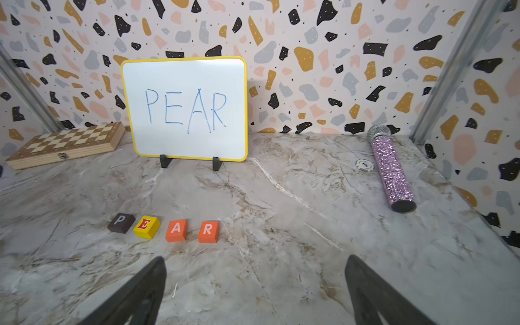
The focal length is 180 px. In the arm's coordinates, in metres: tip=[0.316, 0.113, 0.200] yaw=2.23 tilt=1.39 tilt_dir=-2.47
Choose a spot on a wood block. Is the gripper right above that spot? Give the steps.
Wood block: at (120, 225)
Where the gripper would land: below the picture
Offset right in the picture: about -0.254 m
Offset up in the picture: about 0.147 m
Picture right, in the arm's axes = (cos(yaw), sin(yaw)) = (cos(2.23), sin(2.23)) = (-0.612, 0.790)
Picture up, in the arm's axes = (-sin(yaw), cos(yaw)) = (-0.790, -0.612)
Move = offset right * picture right + offset up * picture up = -0.254 * (-0.612, 0.790) + 0.147 * (-0.790, -0.612) = (0.039, -0.291) m
New position = tip + move = (0.316, 0.113) + (0.039, -0.291) = (0.355, -0.178) m
Distance to move = sqrt(0.039^2 + (-0.291)^2) = 0.294 m
Lined up (within 0.02 m)? 0.294 >= 0.02, so no
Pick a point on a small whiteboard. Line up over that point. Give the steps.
Small whiteboard: at (187, 96)
Where the gripper would land: below the picture
Offset right in the picture: about -0.162 m
Offset up in the picture: about 0.367 m
Picture right, in the arm's axes = (cos(yaw), sin(yaw)) = (cos(2.23), sin(2.23)) = (-0.612, 0.790)
Picture up, in the arm's axes = (-sin(yaw), cos(yaw)) = (-0.790, -0.612)
Move = offset right * picture right + offset up * picture up = -0.162 * (-0.612, 0.790) + 0.367 * (-0.790, -0.612) = (-0.191, -0.353) m
New position = tip + move = (0.316, 0.113) + (-0.191, -0.353) = (0.125, -0.240) m
Distance to move = sqrt((-0.191)^2 + (-0.353)^2) = 0.401 m
Already lined up (within 0.02 m)? 0.401 >= 0.02, so no
